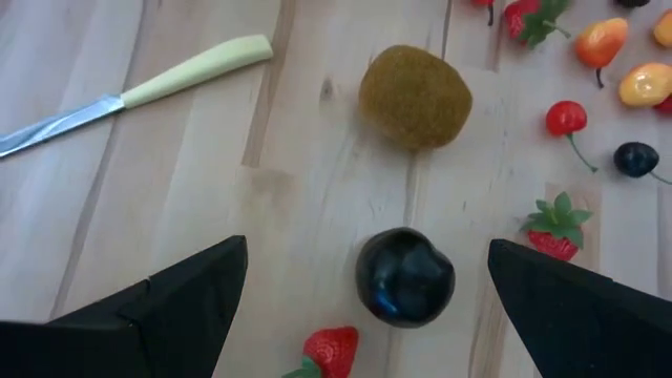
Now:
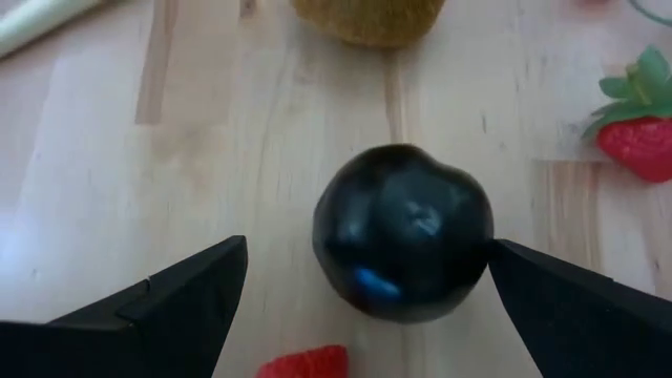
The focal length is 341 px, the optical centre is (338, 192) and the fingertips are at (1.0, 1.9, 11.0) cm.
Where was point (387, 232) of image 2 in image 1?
[400, 281]
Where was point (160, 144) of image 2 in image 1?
[257, 182]
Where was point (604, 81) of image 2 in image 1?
[539, 201]
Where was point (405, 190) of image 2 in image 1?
[415, 262]
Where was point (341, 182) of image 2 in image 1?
[380, 247]
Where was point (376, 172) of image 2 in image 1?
[401, 248]
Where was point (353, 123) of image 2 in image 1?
[383, 190]
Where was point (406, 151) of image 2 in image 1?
[419, 238]
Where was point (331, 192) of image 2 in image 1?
[374, 251]
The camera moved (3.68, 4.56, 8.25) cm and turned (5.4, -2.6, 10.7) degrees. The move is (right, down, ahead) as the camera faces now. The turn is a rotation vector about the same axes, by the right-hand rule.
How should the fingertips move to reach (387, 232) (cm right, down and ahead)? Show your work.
Match in image 1: (400, 281)
Lens distortion: small
Without the rotation = (400, 281) rotated by (-5.4, 2.6, -10.7) degrees = (437, 302)
Disparity in y = 302 − 232 = 70 px
Pixels from centre = 302 − 192 = 110 px
Depth = (focal length × move down − pixels from centre × move ahead) / disparity = (341 × 4.56 − 110 × 8.25) / 70 = (1554.96 − 907.5) / 70 = 647.46 / 70 = 9.2 cm
Right of the camera = (x − centre x) × depth / focal length = (387 − 338) × 9.2 / 341 = 1.3 cm
Down from the camera = (y − centre y) × depth / focal length = (232 − 192) × 9.2 / 341 = 1.1 cm
Offset = (right, down, depth) − fingertips = (1.3, 1.1, 9.2) − (1.0, 1.9, 11.0) = (0.3, -0.8, -1.8) cm
Between the fingers? maybe
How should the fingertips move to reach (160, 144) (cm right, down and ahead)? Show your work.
Match in image 1: (257, 182)
Lens distortion: small
Without the rotation = (257, 182) rotated by (-5.4, 2.6, -10.7) degrees = (275, 228)
Disparity in x = 275 − 160 = 115 px
Pixels from centre = 275 − 338 = -63 px
Depth = (focal length × move right − pixels from centre × move ahead) / disparity = (341 × 3.68 − (-63) × 8.25) / 115 = (1254.88 − (-519.75)) / 115 = 1774.63 / 115 = 15.4 cm
Right of the camera = (x − centre x) × depth / focal length = (160 − 338) × 15.4 / 341 = -8.0 cm
Down from the camera = (y − centre y) × depth / focal length = (144 − 192) × 15.4 / 341 = -2.2 cm
Offset = (right, down, depth) − fingertips = (-8.0, -2.2, 15.4) − (1.0, 1.9, 11.0) = (-9.0, -4.1, 4.4) cm
Between the fingers? no
